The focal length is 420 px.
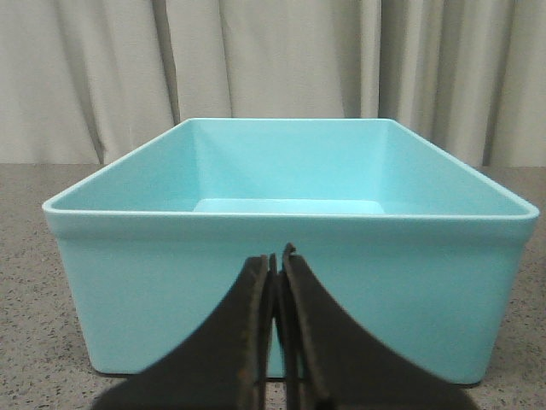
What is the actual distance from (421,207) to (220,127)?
0.249m

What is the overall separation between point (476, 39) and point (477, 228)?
0.548 metres

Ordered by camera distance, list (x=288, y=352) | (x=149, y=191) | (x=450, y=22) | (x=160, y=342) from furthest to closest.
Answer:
(x=450, y=22) → (x=149, y=191) → (x=160, y=342) → (x=288, y=352)

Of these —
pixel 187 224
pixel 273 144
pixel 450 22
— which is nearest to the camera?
pixel 187 224

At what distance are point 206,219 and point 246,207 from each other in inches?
11.72

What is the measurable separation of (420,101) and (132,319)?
59.3 centimetres

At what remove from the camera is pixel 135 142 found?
684 mm

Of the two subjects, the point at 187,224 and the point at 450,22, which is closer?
the point at 187,224

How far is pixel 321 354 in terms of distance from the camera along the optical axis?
68 millimetres

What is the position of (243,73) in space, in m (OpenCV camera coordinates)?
(-0.048, -0.177, 0.661)

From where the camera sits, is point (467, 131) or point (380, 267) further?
point (467, 131)

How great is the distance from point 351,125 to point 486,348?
1.008 feet

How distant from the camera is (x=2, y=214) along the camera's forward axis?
483 millimetres

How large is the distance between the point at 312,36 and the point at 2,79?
0.487 metres

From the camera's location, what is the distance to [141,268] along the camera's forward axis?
0.206 m

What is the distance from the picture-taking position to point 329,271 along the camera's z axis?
0.202 m

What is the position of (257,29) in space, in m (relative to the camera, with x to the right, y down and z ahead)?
(-0.025, -0.238, 0.640)

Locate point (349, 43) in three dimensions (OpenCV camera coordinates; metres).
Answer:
(0.116, -0.218, 0.647)

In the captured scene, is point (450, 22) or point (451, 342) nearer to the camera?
point (451, 342)

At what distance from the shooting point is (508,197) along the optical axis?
0.720 ft

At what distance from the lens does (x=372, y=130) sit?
1.581 feet

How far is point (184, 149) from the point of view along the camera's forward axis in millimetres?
457

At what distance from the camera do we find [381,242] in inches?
7.66
